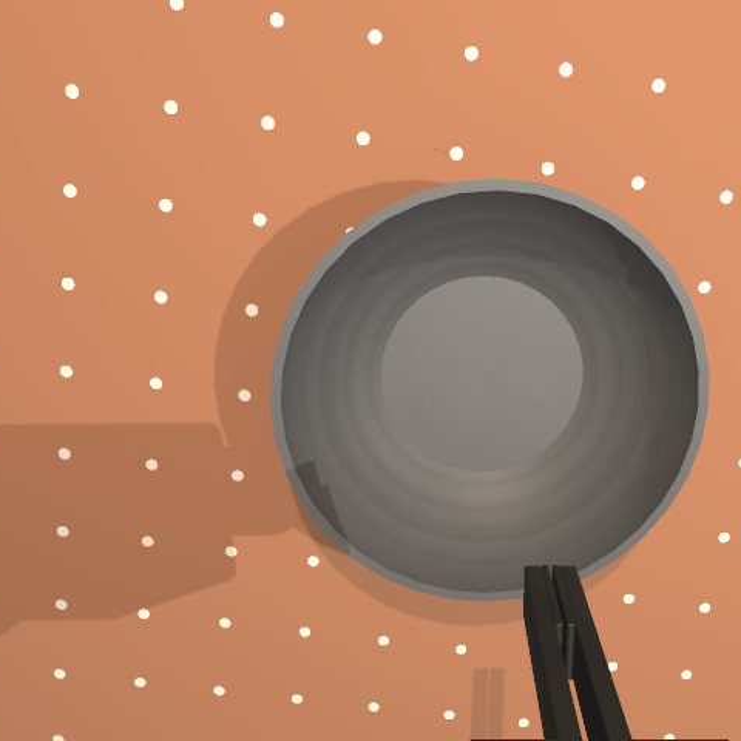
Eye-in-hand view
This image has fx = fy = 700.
(1) After going 6 inches forward, am I still short of the bowl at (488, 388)? (yes/no)
Solution: no
(2) Looking down the gripper's axis, how far ahead of the tips is pixel (740, 448)?
Solution: 4.6 inches
(3) What left-right and up-down translation of the end effector aligns it with the bowl, leaving depth alone?
Solution: left 0.2 inches; up 0.2 inches
(4) Pixel (443, 229) is to the right of the end effector, true? (yes/no)
Solution: no
(5) Checking alignment with pixel (740, 448): does the arm go left or right?
Solution: right
